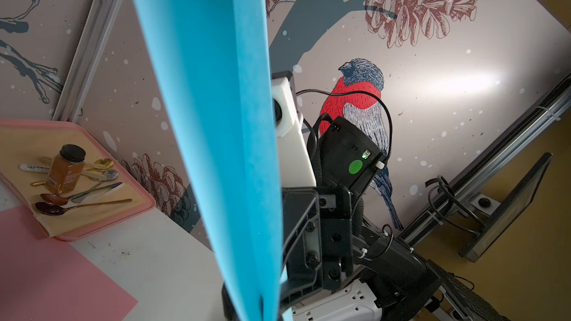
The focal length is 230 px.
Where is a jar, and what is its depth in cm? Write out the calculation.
Location: (66, 168)
Endpoints: (55, 194), (76, 145)
Size in the image = sqrt((76 - 55)**2 + (194 - 145)**2) = 53 px
Real size ~ 11.3 cm
Distance from the camera = focal length * real size / size in the image = 230 * 11.3 / 53 = 49.0 cm
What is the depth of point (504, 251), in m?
0.656
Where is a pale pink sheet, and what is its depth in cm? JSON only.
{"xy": [32, 307], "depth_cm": 35.4}
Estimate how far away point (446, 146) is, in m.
0.583
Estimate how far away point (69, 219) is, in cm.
48.6
